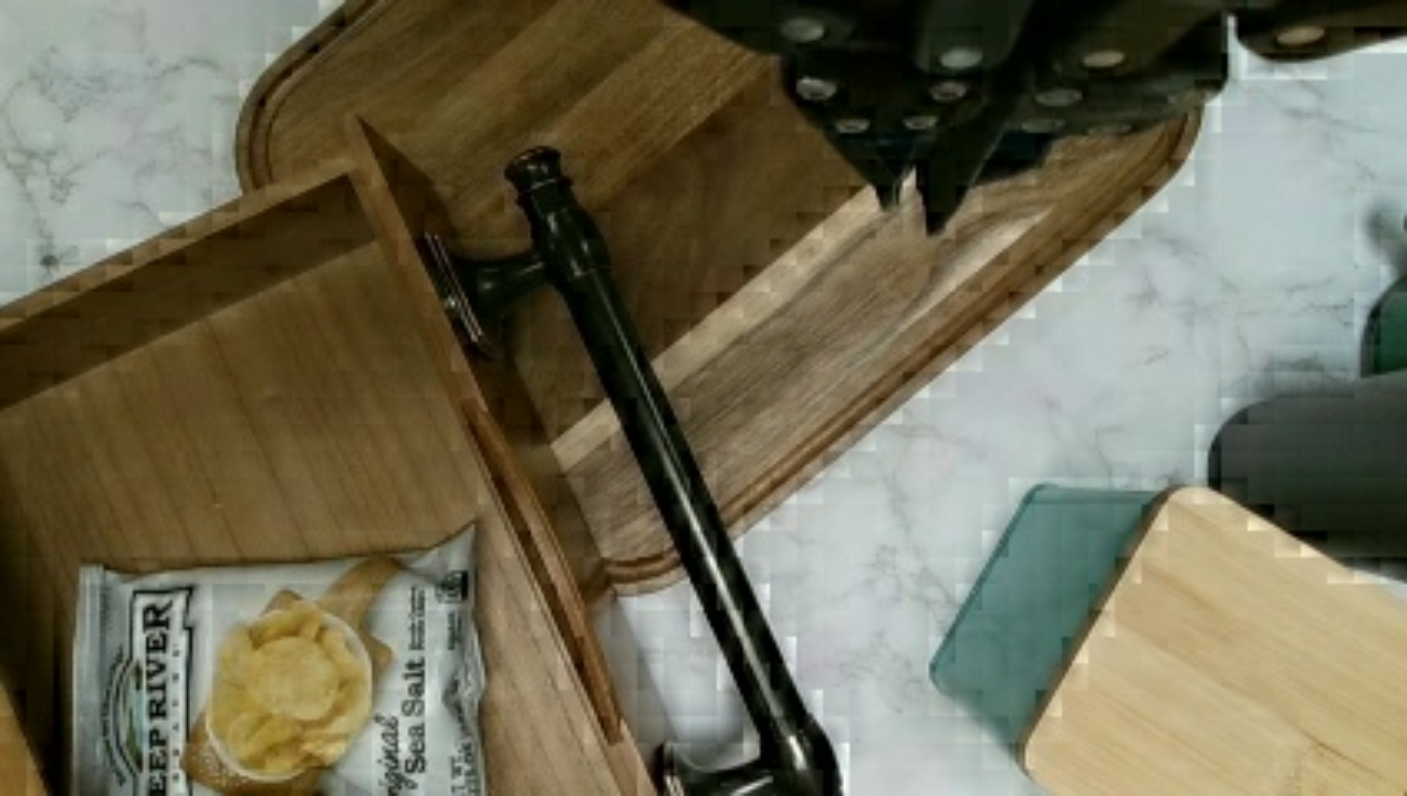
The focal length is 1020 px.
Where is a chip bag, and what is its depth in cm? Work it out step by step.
Position in the image: (280, 678)
Edge pixels: (74, 663), (479, 663)
Size in pixels = 479 − 74 = 405 px
Physical size ≈ 17.4 cm
Depth = focal length × physical size / size in pixels = 1020 × 17.4 / 405 = 43.8 cm
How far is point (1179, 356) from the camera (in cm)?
49.1
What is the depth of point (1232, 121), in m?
0.494
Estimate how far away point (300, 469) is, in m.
0.462
